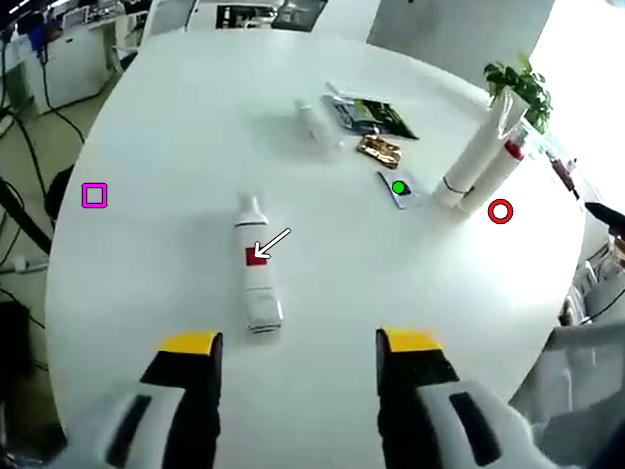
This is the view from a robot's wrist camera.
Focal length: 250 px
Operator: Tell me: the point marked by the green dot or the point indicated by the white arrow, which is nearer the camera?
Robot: The point indicated by the white arrow is closer.
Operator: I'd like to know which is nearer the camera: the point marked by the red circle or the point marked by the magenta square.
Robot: The point marked by the magenta square, I think.
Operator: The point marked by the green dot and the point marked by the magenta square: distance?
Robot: I get 0.373 m.
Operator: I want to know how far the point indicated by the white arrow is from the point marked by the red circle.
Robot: Close to 0.429 m.
